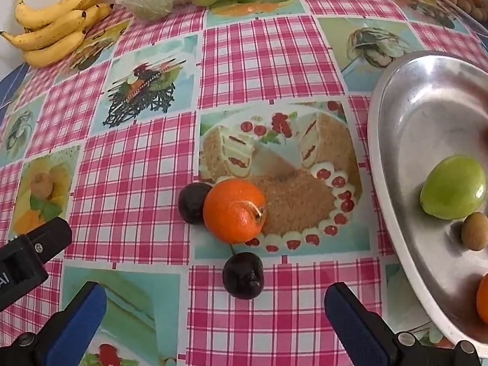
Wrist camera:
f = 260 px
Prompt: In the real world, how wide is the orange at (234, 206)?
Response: Best guess: 1.4in.

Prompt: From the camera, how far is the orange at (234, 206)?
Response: Roughly 5.4in.

